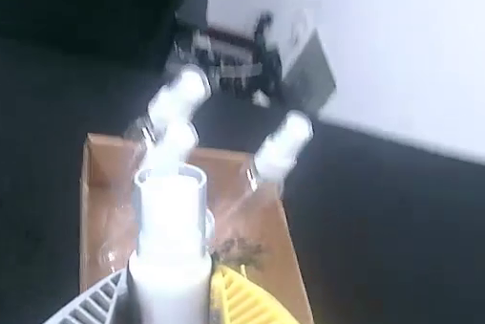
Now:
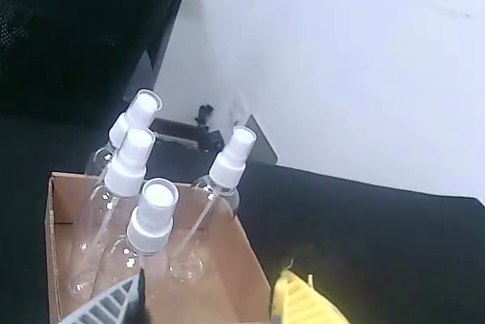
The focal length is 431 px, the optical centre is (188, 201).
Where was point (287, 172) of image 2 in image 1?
[344, 128]
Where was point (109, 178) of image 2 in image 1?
[144, 171]
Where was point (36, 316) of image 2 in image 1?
[68, 286]
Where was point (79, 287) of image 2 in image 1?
[111, 257]
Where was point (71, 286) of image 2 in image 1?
[102, 255]
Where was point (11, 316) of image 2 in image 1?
[44, 284]
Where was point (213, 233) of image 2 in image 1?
[252, 206]
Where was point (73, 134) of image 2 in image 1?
[116, 75]
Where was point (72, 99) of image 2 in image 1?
[118, 22]
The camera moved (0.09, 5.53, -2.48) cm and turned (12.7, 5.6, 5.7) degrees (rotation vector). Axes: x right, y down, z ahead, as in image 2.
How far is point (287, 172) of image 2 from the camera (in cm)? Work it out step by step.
In image 1: (344, 128)
Lens distortion: small
Corrected for the turn = (344, 128) rotated by (-12.7, -5.6, -5.7) degrees = (293, 212)
Parallax in y = 212 - 172 = 40 px
Pixels from centre = 212 - 201 = 11 px
Depth = (focal length * move down - pixels from centre * move ahead) / parallax = (431 * 5.53 - 11 * (-2.48)) / 40 = (2383.43 - (-27.28)) / 40 = 2410.71 / 40 = 60.3 cm
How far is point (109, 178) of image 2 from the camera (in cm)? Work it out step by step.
In image 1: (144, 171)
Lens distortion: small
Corrected for the turn = (144, 171) rotated by (-12.7, -5.6, -5.7) degrees = (102, 274)
Parallax in y = 274 - 178 = 96 px
Pixels from centre = 274 - 201 = 73 px
Depth = (focal length * move down - pixels from centre * move ahead) / parallax = (431 * 5.53 - 73 * (-2.48)) / 96 = (2383.43 - (-181.04)) / 96 = 2564.47 / 96 = 26.7 cm
